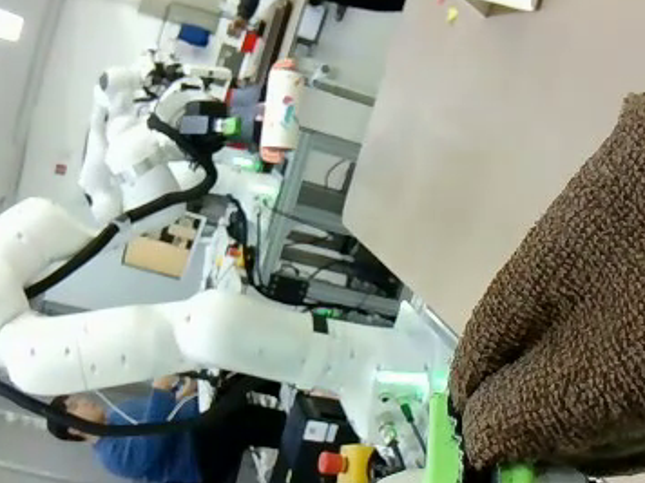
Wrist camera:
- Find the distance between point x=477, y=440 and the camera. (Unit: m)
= 0.11
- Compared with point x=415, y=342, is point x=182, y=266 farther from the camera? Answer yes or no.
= Yes.
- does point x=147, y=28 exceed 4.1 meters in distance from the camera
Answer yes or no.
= Yes.
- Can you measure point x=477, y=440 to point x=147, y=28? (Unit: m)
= 5.86
